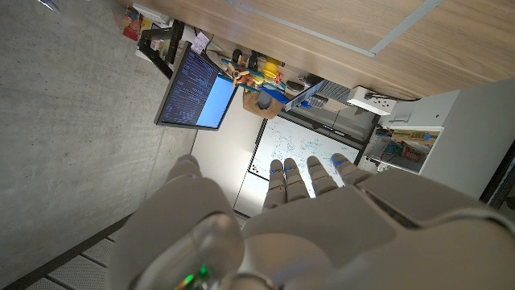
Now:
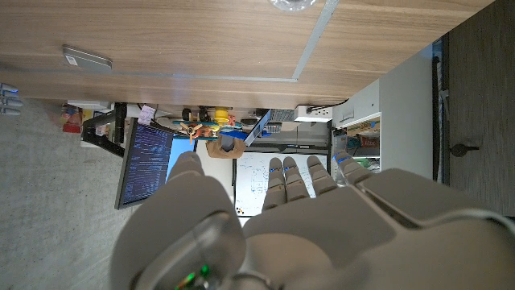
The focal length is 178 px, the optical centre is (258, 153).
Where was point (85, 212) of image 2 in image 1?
[128, 116]
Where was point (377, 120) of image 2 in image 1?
[435, 135]
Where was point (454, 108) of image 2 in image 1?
out of view
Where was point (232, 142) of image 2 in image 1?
[268, 102]
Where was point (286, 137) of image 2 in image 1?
[324, 116]
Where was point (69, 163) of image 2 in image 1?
[123, 68]
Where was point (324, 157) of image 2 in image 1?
[356, 151]
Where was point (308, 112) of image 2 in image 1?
[367, 97]
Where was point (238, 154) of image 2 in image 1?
[271, 115]
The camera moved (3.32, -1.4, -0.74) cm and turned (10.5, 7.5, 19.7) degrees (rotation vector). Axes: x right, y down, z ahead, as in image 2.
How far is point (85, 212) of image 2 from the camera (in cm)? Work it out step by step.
Same point in image 1: (128, 116)
Lens distortion: small, but non-square pixels can throw off triangulation
Depth ~ 125.1 cm
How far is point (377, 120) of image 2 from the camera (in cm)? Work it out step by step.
Same point in image 1: (435, 135)
Lens distortion: small
Corrected for the turn = (435, 135) rotated by (-10.5, -7.5, -19.7) degrees = (382, 120)
Parallax in x = 382 - 377 = 5 px, too small to triangulate
Depth ~ 159.9 cm
